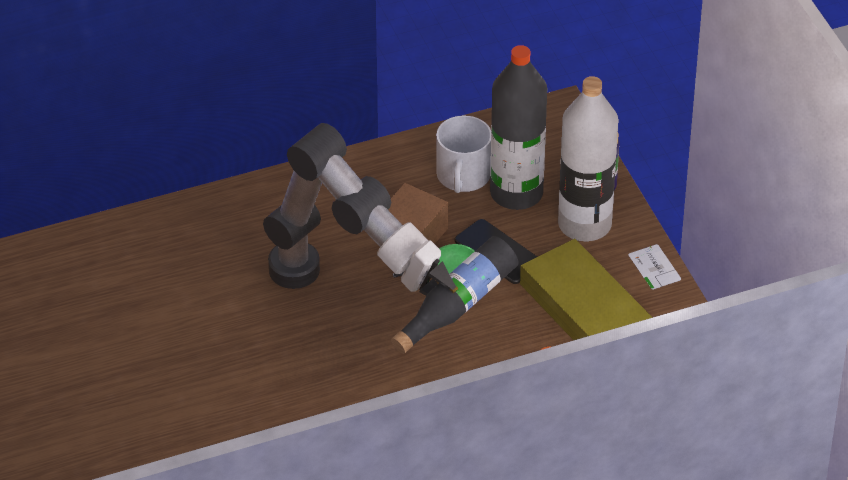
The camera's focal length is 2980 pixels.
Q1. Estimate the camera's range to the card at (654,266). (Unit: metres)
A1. About 4.80 meters

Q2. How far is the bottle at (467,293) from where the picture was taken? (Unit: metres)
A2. About 4.51 meters

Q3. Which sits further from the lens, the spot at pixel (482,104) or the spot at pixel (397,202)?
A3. The spot at pixel (482,104)

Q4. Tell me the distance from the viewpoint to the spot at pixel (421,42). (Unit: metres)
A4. About 6.53 meters

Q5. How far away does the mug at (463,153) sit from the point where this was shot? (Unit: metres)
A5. About 4.86 meters

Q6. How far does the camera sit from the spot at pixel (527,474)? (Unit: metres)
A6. About 4.20 meters

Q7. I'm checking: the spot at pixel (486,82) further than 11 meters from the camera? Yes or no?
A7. No

